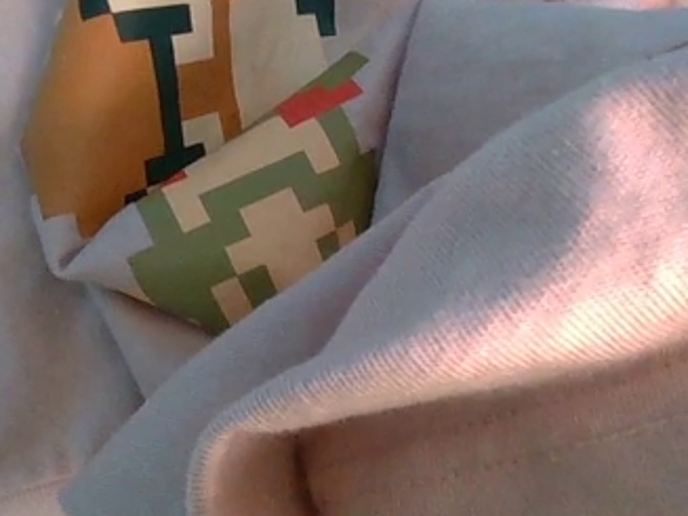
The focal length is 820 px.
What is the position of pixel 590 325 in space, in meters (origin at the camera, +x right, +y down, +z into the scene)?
(0.024, 0.007, 0.079)

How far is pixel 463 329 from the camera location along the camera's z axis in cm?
8.0

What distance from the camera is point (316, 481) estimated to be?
0.352ft

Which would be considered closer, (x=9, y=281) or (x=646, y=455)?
(x=646, y=455)

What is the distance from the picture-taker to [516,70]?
0.610 ft

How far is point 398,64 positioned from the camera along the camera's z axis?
0.686 ft

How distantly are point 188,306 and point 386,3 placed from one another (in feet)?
0.383

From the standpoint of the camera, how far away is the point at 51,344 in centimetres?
20.1

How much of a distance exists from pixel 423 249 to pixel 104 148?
120 mm

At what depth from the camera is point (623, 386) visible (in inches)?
3.42

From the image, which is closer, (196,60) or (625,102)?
(625,102)

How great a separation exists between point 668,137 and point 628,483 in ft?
0.122

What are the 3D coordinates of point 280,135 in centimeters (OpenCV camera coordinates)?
(-1.5, -2.9, 20.3)

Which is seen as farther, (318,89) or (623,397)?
(318,89)

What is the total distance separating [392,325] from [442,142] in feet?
0.363

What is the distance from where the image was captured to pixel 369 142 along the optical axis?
0.204 m

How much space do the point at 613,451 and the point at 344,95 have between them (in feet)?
0.450

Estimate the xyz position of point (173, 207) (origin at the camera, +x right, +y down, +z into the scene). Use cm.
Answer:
(-3.9, -1.1, 19.3)

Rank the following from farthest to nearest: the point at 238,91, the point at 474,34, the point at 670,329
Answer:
1. the point at 238,91
2. the point at 474,34
3. the point at 670,329

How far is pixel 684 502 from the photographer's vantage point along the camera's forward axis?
0.274ft

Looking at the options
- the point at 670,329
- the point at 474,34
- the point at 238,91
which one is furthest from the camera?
the point at 238,91

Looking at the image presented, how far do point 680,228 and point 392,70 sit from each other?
140 mm

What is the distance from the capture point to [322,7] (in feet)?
0.798
